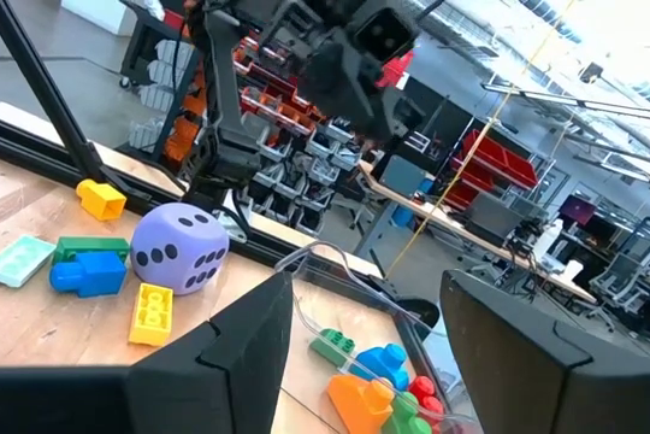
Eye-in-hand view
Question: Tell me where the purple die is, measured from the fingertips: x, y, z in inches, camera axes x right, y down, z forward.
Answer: -6.6, 0.2, 11.9

